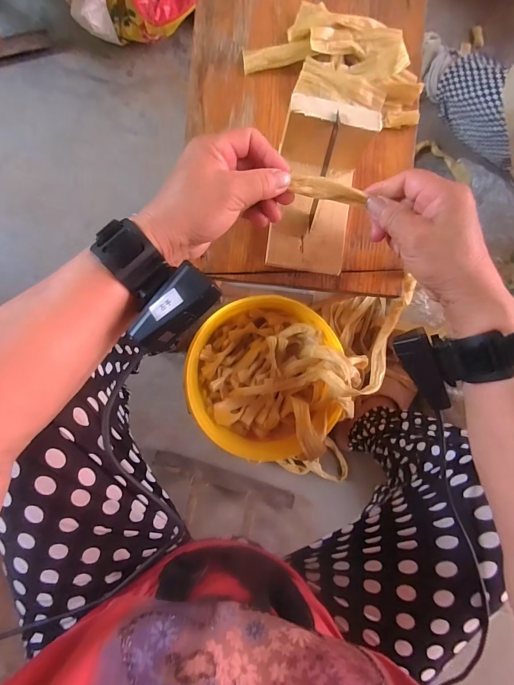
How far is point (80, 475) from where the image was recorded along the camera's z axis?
12.85 inches

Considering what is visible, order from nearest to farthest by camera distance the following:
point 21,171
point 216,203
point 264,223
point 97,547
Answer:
point 216,203, point 264,223, point 97,547, point 21,171

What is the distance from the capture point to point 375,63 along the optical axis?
0.347 meters

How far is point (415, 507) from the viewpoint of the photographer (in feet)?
1.250

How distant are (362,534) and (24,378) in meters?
0.379

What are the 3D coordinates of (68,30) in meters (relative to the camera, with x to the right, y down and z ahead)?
(-0.408, -0.676, 0.755)

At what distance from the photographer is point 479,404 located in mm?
275

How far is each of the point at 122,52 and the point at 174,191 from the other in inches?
30.07

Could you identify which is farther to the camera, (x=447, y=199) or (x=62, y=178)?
(x=62, y=178)

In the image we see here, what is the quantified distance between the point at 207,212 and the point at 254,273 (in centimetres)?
11.1

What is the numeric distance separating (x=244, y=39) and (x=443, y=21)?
0.783m

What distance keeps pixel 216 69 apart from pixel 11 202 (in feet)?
2.040

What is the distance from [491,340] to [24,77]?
3.344 feet

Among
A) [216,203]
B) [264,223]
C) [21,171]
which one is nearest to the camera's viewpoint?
[216,203]

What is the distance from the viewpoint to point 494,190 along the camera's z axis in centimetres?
74.3

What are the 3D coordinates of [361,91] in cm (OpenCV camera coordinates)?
(10.4, -24.9, 34.6)

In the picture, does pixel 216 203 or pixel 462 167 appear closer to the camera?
pixel 216 203

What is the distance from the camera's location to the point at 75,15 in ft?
2.348

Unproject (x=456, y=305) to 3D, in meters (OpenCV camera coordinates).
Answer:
(0.151, -0.028, 0.265)

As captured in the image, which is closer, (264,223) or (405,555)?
(264,223)

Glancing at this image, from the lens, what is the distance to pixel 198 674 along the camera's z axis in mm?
192

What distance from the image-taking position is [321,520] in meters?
0.792

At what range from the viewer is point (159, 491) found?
0.413 m
